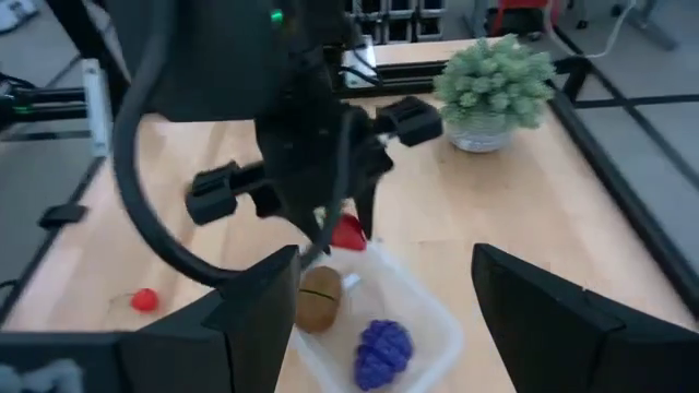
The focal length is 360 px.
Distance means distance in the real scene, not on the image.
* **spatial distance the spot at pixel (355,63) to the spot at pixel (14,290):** 58.2 cm
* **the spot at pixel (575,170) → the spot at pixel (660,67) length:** 243.3 cm
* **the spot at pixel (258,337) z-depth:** 7.3 cm
